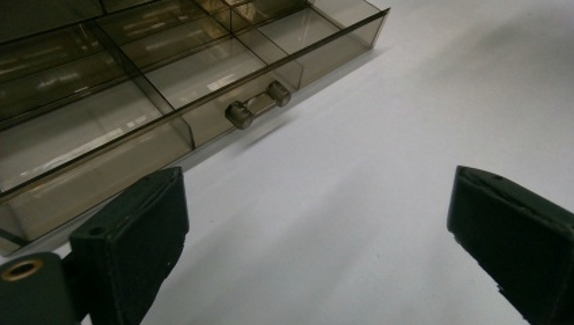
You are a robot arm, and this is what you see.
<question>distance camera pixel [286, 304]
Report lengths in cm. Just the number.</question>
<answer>11.3</answer>
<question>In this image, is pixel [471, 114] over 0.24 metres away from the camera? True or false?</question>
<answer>False</answer>
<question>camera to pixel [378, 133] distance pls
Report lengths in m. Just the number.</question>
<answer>0.170</answer>
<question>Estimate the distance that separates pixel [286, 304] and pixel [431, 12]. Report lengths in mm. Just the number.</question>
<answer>272</answer>
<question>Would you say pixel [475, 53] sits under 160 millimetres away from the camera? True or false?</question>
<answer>False</answer>
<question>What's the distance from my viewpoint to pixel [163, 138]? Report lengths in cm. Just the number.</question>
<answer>12.4</answer>
